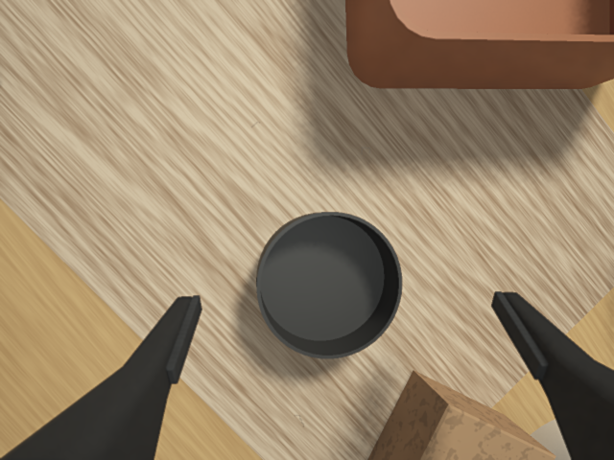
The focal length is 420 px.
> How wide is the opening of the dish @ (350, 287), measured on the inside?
about 51 mm
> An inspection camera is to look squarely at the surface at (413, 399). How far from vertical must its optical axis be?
about 90 degrees
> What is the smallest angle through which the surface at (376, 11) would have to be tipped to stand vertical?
about 0 degrees
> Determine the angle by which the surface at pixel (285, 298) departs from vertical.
about 90 degrees
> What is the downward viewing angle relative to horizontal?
about 82 degrees
